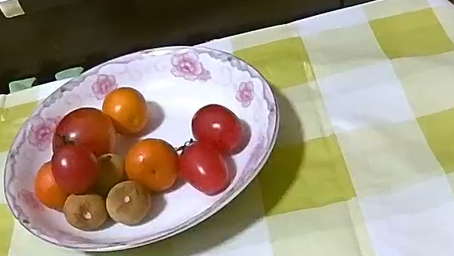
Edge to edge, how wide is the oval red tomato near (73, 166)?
0.028 meters
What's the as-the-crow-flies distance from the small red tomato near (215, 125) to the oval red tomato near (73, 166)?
0.090 meters
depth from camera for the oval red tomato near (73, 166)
0.328 meters
